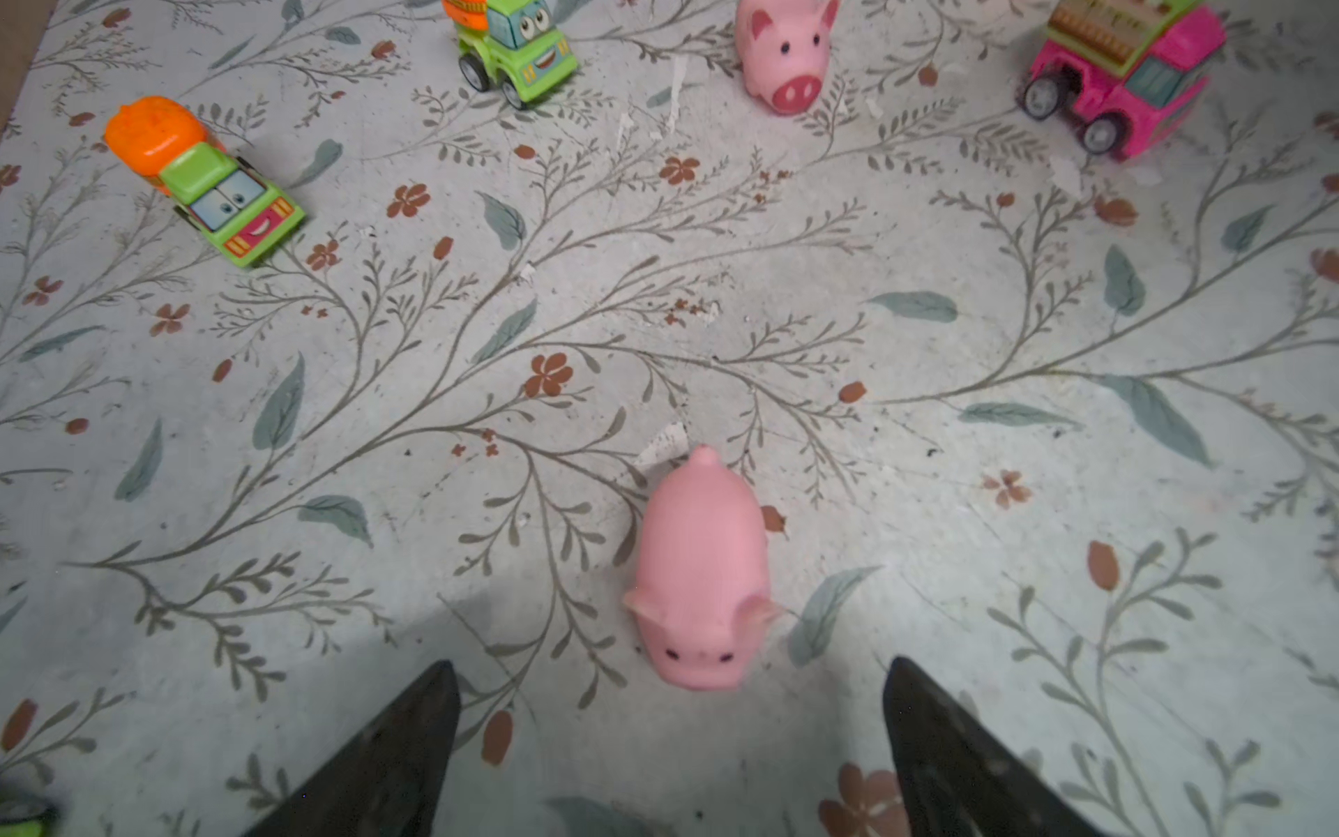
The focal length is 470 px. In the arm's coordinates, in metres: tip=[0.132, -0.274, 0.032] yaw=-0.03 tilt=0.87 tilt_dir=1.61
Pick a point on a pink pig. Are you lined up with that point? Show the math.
Pink pig: pixel (699, 600)
Going straight down, the gripper lands at: (669, 687)
Error right in the image ≈ 0.008 m
Error up in the image ≈ 0.015 m
Image right, in the arm's axes = (cos(yaw), sin(yaw)) = (cos(-0.03), sin(-0.03)) = (1.000, -0.030)
Image up, in the arm's axes = (-sin(yaw), cos(yaw)) = (0.030, 1.000)
Move = error right · image right + error up · image up = 0.008 · (1.000, -0.030) + 0.015 · (0.030, 1.000) = (0.008, 0.015) m
Goal = tip + move = (0.132, -0.274) + (0.008, 0.015) = (0.140, -0.259) m
Distance to move = √(0.008² + 0.015²) = 0.017 m
Lined up (within 0.02 m)? 0.017 < 0.02, so yes
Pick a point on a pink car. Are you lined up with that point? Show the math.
Pink car: pixel (1127, 54)
Going straight down, the gripper lands at: (669, 687)
Error right in the image ≈ 0.140 m
Error up in the image ≈ 0.159 m
Image right, in the arm's axes = (cos(yaw), sin(yaw)) = (cos(-0.03), sin(-0.03)) = (1.000, -0.030)
Image up, in the arm's axes = (-sin(yaw), cos(yaw)) = (0.030, 1.000)
Move = error right · image right + error up · image up = 0.140 · (1.000, -0.030) + 0.159 · (0.030, 1.000) = (0.145, 0.155) m
Goal = tip + move = (0.132, -0.274) + (0.145, 0.155) = (0.277, -0.119) m
Distance to move = √(0.145² + 0.155²) = 0.212 m
Lined up (within 0.02 m)? 0.212 ≥ 0.02, so no
